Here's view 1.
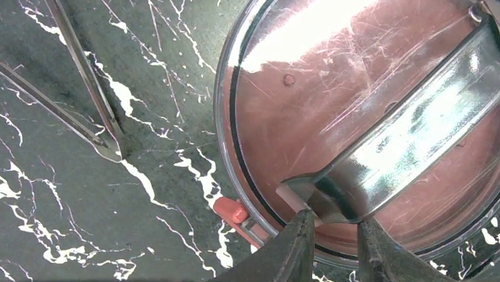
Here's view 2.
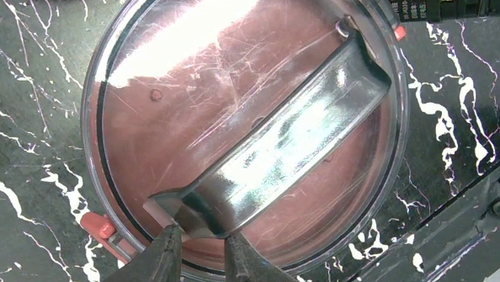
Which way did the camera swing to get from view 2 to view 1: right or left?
left
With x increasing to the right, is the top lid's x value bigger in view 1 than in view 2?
yes
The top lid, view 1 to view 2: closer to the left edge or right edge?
left edge
